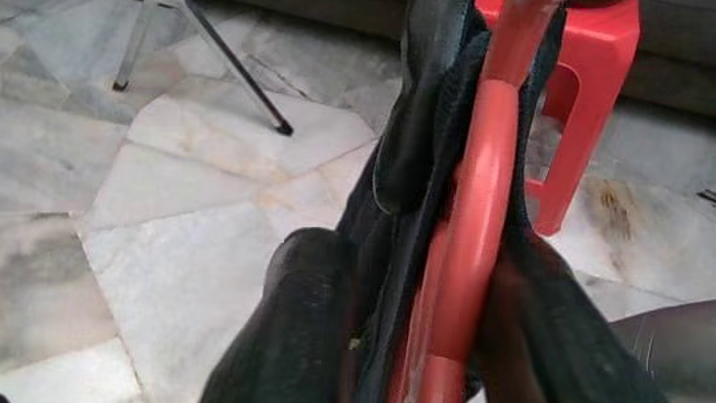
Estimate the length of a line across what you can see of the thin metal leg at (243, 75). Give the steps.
Physical size ≈ 33.6 cm
Edge pixels: (183, 0), (290, 135)
Size in pixels = √((290 − 183)² + (135 − 0)²) = 172 px
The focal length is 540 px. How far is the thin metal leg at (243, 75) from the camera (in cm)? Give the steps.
Distance = focal length × physical size ÷ size in pixels = 540 × 33.6 ÷ 172 = 105.5 cm
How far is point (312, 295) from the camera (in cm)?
7.2
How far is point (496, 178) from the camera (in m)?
0.08
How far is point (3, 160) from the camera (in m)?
1.08
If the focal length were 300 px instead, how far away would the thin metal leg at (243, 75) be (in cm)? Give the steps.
Distance = focal length × physical size ÷ size in pixels = 300 × 33.6 ÷ 172 = 58.6 cm
